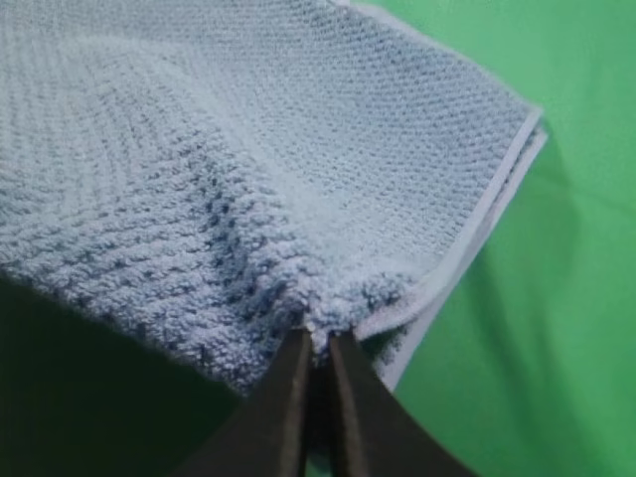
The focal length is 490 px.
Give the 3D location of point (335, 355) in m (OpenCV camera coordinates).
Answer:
(0.004, 0.027, 0.104)

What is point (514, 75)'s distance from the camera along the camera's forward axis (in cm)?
37.2

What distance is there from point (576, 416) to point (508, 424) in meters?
0.041

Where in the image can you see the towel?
[229,149]

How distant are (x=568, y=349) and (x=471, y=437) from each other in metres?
0.082

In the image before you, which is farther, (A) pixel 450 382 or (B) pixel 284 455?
(A) pixel 450 382

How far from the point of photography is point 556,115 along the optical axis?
360mm

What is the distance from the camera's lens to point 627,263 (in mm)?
323

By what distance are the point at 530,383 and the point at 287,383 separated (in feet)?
0.847

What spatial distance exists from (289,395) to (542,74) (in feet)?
1.191

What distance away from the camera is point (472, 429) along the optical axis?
0.968ft

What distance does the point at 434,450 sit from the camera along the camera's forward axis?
7.3 cm

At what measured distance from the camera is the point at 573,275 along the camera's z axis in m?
0.322

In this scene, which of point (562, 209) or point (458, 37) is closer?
point (562, 209)

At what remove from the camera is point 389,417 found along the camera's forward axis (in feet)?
0.268

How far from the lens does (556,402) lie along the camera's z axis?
0.298 metres

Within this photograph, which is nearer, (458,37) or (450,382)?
(450,382)

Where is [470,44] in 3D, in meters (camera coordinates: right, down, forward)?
(0.119, -0.141, 0.382)
